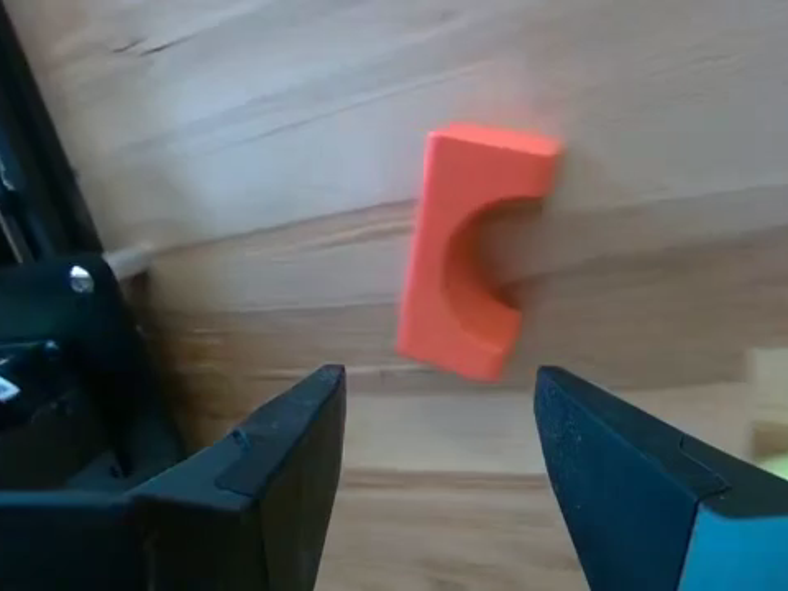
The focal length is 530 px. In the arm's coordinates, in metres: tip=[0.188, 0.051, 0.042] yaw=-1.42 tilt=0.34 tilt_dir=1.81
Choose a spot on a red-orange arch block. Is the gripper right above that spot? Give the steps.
Red-orange arch block: at (467, 248)
Spot straight below the gripper: (496, 304)
Gap right in the picture ≈ -0.010 m
Gap up in the picture ≈ 0.016 m
Picture right, in the arm's axes = (cos(yaw), sin(yaw)) = (cos(-1.42), sin(-1.42)) = (0.150, -0.989)
Picture up, in the arm's axes = (-sin(yaw), cos(yaw)) = (0.989, 0.150)
Move = gap right × picture right + gap up × picture up = -0.010 × (0.150, -0.989) + 0.016 × (0.989, 0.150) = (0.014, 0.012) m
New position = tip + move = (0.188, 0.051) + (0.014, 0.012) = (0.202, 0.063) m
Distance to move = √(0.014² + 0.012²) = 0.018 m
Lined up (within 0.02 m)? 0.018 < 0.02, so yes
